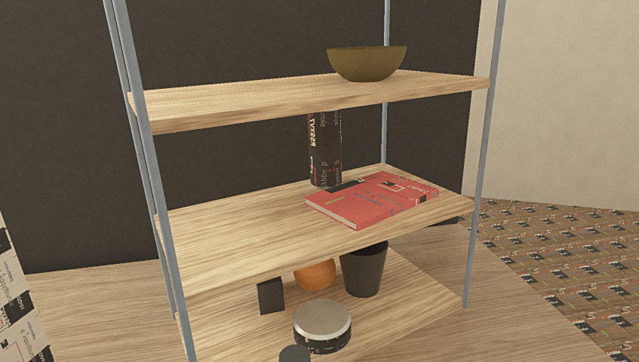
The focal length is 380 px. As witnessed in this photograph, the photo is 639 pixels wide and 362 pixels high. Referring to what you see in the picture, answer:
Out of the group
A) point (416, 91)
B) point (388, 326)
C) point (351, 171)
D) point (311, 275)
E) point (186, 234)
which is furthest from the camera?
point (351, 171)

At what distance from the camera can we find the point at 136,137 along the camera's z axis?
514 millimetres

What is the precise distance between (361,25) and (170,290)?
0.58 m

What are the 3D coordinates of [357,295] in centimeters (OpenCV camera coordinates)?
(6.4, 19.1, 63.8)

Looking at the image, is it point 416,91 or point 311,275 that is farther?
point 311,275

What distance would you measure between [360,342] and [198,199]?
17.47 inches

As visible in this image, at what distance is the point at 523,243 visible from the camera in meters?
2.36

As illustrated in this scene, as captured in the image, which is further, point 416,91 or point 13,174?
point 13,174

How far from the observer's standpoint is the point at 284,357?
0.36 meters

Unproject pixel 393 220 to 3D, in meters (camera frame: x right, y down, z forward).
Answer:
(0.100, 0.054, 0.515)

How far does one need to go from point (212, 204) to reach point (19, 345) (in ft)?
0.91

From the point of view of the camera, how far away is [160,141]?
74.2 centimetres

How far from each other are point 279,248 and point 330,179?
191mm

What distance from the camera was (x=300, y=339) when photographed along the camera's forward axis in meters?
0.53

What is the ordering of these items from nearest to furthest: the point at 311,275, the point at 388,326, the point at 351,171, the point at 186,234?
the point at 186,234, the point at 388,326, the point at 311,275, the point at 351,171

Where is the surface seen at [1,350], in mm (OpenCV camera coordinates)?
(-313, 167, 376)

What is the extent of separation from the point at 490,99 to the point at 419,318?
0.34 meters

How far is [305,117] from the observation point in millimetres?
774

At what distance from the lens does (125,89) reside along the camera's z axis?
0.49 m

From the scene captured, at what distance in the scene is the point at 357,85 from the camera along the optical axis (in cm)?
47.5

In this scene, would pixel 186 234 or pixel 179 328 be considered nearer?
pixel 186 234

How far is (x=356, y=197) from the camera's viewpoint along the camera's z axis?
0.57 metres

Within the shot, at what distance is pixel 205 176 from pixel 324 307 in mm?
378
